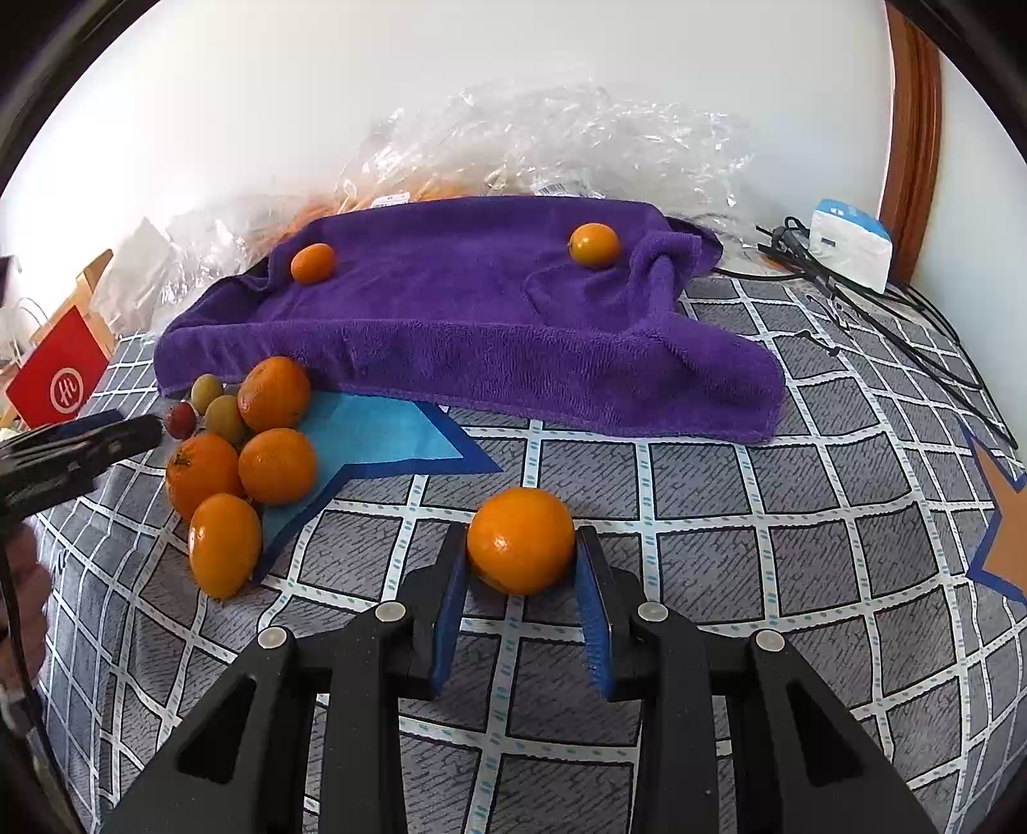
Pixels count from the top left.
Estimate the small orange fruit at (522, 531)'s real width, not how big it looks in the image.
The real width of the small orange fruit at (522, 531) is roughly 0.030m.
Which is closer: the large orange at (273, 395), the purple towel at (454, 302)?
Out of the large orange at (273, 395) and the purple towel at (454, 302), closest to the camera is the large orange.
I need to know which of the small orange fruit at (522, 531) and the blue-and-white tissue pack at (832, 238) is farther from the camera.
Of the small orange fruit at (522, 531) and the blue-and-white tissue pack at (832, 238), the one sitting further away is the blue-and-white tissue pack.
